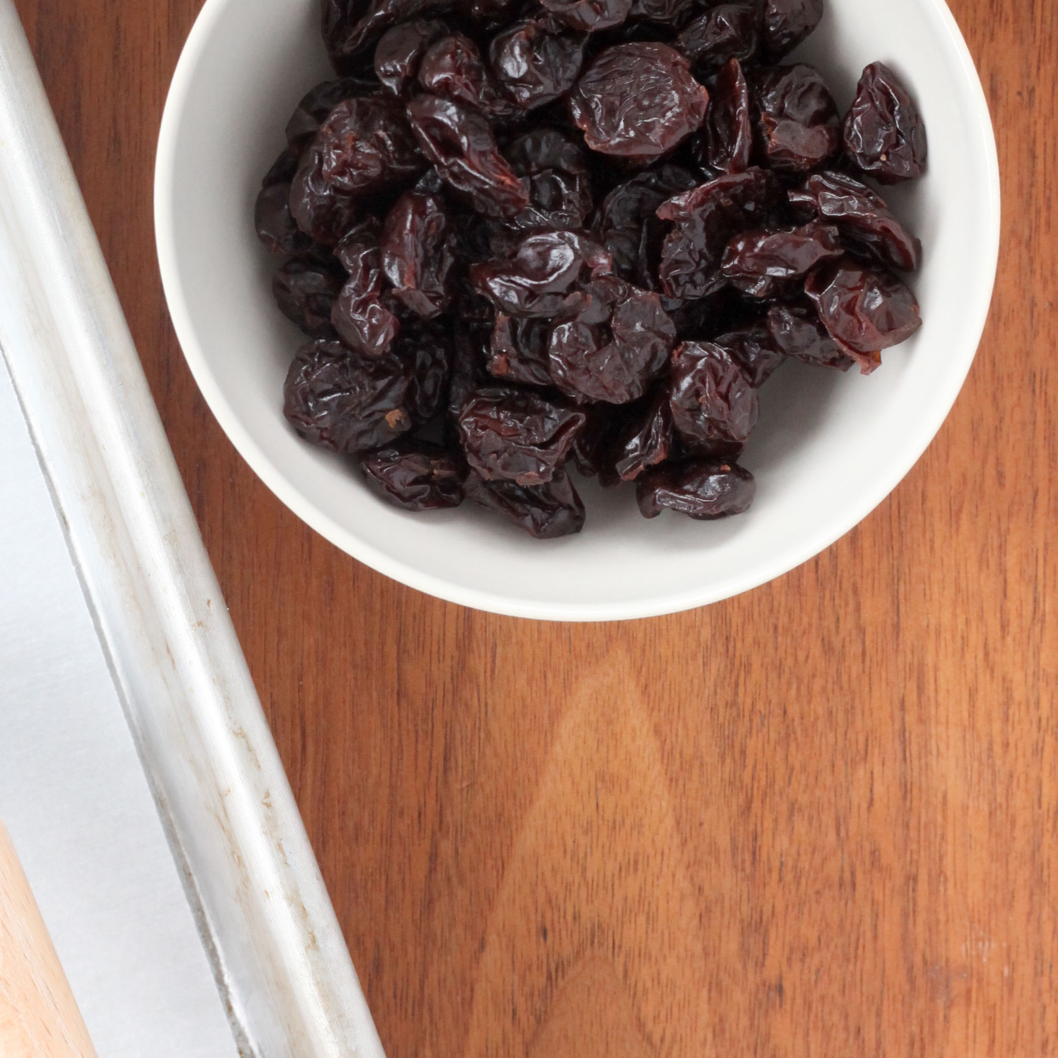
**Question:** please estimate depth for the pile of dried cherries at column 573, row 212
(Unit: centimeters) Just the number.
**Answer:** 33.9

